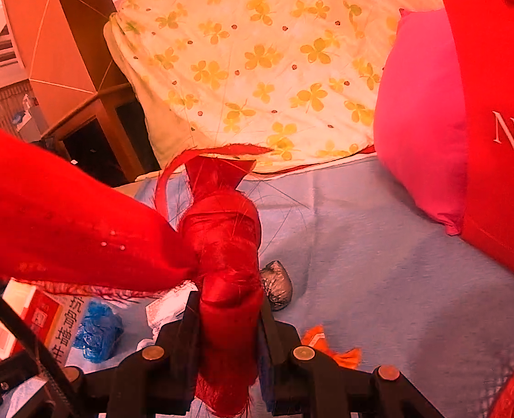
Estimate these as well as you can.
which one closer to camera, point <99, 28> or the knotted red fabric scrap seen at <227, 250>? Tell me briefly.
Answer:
Going with the knotted red fabric scrap seen at <227, 250>.
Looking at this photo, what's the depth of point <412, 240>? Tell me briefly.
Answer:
14 inches.
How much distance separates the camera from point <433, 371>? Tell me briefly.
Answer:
The depth is 8 inches.
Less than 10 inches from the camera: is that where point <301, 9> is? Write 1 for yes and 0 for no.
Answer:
0
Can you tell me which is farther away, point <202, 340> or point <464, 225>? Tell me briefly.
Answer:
That would be point <464, 225>.
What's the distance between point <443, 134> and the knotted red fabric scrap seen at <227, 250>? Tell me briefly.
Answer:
It comes to 14 inches.
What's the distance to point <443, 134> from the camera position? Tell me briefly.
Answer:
Roughly 12 inches from the viewpoint.
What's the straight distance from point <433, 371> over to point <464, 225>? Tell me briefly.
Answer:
I'd say 8 inches.
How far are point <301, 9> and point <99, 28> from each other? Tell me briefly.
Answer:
Estimated: 33 inches.
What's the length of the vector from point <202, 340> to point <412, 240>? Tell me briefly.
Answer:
Approximately 14 inches.
